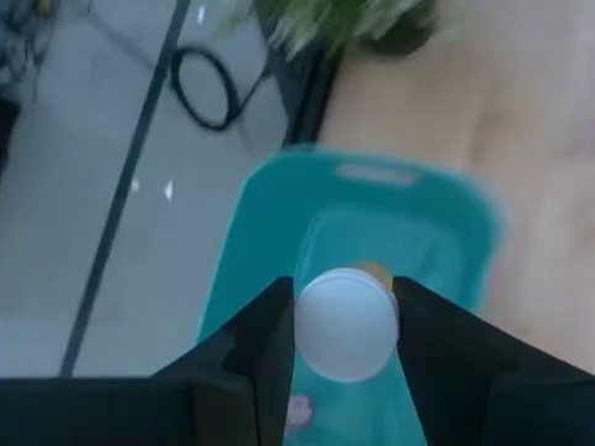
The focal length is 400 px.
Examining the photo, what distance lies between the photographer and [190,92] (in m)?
1.45

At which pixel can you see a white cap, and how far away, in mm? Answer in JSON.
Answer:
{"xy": [342, 325], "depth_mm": 92}

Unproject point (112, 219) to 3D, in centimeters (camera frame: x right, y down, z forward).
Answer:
(-70.9, -1.1, 155.4)

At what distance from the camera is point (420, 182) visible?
215mm

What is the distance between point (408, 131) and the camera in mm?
286

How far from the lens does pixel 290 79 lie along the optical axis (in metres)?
0.32

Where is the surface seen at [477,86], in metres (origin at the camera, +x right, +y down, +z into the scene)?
(0.124, -0.094, 0.272)

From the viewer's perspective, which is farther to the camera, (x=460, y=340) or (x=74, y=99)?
(x=74, y=99)

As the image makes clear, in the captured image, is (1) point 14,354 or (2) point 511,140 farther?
(1) point 14,354

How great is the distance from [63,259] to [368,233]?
5.454 feet

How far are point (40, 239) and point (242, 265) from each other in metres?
1.78

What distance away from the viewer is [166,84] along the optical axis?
1.58m

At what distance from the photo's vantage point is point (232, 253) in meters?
0.24

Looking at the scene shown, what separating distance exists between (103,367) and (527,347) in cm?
162.2

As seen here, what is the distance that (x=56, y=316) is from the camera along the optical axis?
1.57 m

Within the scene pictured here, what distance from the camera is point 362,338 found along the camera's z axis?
92 mm

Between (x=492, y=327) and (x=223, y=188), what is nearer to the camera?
(x=492, y=327)

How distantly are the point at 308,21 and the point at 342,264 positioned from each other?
6.31 inches
